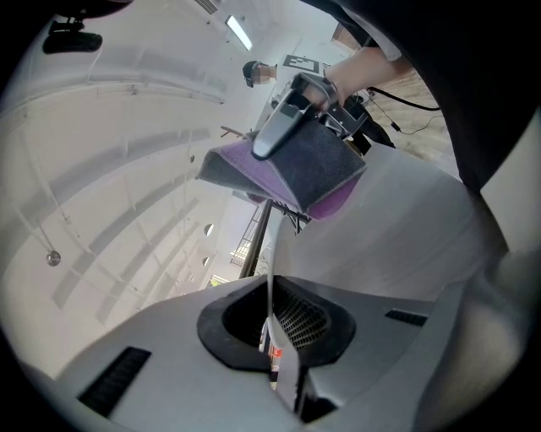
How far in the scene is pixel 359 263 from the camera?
341 millimetres

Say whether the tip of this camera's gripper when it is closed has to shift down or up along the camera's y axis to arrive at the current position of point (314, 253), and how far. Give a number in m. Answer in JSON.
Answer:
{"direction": "down", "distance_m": 0.153}

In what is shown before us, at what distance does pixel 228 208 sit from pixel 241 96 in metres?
4.300

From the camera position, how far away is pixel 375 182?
409 mm

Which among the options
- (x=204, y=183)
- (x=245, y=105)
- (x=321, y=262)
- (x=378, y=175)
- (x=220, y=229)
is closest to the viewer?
(x=378, y=175)

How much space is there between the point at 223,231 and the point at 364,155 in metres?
6.576

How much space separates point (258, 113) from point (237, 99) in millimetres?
780

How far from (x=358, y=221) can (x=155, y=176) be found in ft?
13.503

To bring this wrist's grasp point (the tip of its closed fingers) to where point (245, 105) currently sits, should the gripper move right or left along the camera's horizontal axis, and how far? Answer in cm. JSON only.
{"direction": "left", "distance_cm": 76.8}

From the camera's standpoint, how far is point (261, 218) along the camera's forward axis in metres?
1.186

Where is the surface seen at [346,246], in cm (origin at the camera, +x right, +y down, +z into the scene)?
(28.5, 12.8, 43.5)

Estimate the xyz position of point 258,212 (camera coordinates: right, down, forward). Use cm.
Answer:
(-54.6, -4.3, 561.3)

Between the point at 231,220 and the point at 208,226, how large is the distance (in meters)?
1.449

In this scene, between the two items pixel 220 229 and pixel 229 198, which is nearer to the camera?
pixel 229 198

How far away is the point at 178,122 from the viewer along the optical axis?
232.7 cm

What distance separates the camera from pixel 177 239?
16.271 feet

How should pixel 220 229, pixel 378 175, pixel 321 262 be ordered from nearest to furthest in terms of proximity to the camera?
pixel 378 175 → pixel 321 262 → pixel 220 229

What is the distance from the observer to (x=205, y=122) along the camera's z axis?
331.8 cm

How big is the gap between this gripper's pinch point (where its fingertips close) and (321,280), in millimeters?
467

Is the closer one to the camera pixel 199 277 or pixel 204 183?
pixel 204 183

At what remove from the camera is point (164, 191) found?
318.1 centimetres

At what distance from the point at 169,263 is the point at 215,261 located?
2.949m

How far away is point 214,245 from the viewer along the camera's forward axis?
669.5 centimetres

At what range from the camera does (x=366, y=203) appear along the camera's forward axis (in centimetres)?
42.1

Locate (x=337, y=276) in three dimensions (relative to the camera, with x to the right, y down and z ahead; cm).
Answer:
(24.0, 22.7, 40.1)

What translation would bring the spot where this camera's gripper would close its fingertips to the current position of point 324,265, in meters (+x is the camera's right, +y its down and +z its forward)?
(0.220, 0.170, 0.391)

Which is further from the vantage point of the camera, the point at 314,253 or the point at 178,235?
the point at 178,235
